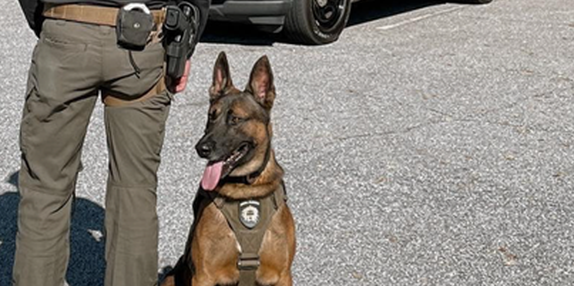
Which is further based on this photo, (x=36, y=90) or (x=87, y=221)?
(x=87, y=221)

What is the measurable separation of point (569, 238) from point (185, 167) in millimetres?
2179

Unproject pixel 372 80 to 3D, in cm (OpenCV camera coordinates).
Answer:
(63, -46, 892)

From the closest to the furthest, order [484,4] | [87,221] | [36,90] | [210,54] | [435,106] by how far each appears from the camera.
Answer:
[36,90]
[87,221]
[435,106]
[210,54]
[484,4]

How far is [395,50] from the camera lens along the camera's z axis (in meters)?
10.0

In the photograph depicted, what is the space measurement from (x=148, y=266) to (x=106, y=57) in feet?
2.51

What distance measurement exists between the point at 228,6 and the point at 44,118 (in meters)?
5.97

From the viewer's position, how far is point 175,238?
5.70 m

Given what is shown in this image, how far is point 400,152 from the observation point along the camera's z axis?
708 centimetres

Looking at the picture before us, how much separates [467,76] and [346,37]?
181 cm

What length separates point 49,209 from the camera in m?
3.98

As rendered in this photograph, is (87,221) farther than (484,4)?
No

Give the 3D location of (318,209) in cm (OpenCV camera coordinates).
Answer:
(16, 34, 611)

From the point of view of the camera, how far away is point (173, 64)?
401cm

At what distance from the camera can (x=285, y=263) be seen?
407cm

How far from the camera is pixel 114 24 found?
152 inches

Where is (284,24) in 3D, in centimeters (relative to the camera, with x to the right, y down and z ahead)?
(-2, -97, 996)

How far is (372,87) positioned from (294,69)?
837mm

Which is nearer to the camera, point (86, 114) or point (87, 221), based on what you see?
point (86, 114)

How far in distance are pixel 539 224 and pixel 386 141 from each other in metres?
1.57

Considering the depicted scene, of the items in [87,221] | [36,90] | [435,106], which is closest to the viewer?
[36,90]

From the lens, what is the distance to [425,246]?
18.4ft

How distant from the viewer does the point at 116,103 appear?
13.1 feet
